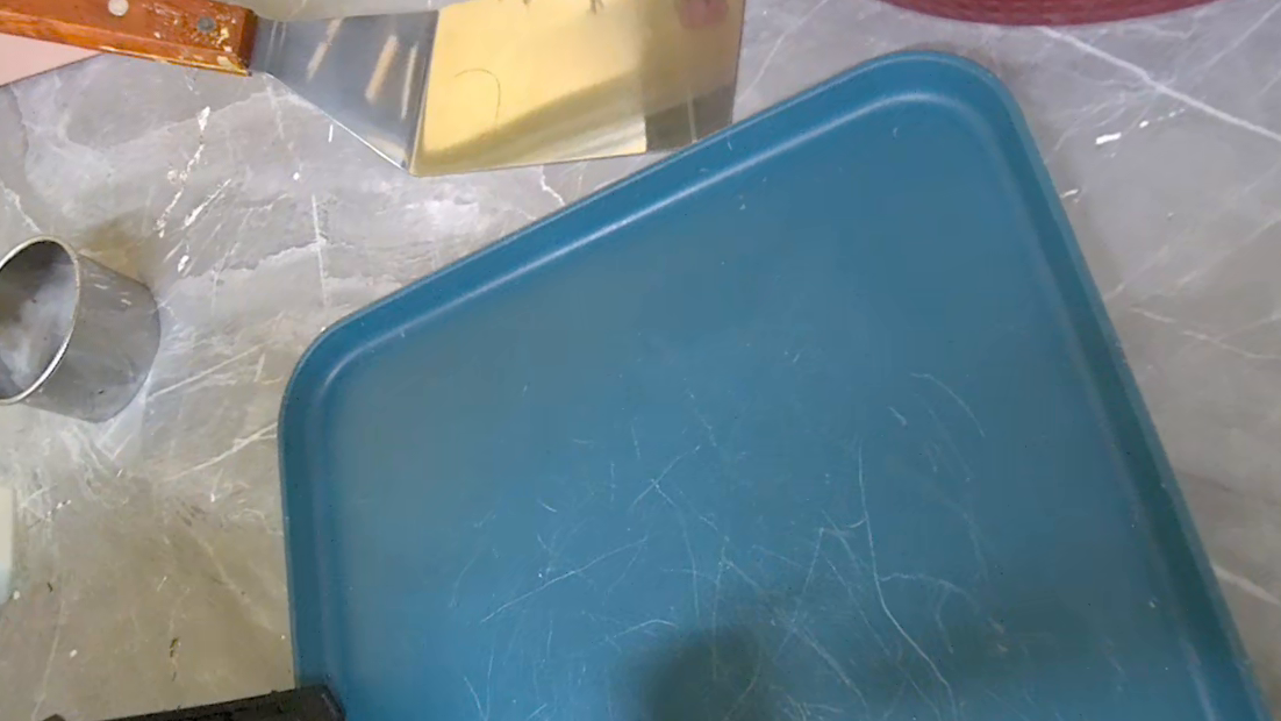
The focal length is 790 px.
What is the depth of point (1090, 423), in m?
0.205
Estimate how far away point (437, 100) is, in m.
0.315
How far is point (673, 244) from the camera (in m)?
0.260
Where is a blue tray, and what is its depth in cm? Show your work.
Pixel: (735, 472)
Edges: (319, 678), (1223, 605)
Apparent span = √((1223 - 319)² + (678 - 605)²) = 907 px
Actual span ≈ 27.0 cm
Distance from the camera = focal length · actual span / apparent span = 790 · 27.0 / 907 = 23.5 cm
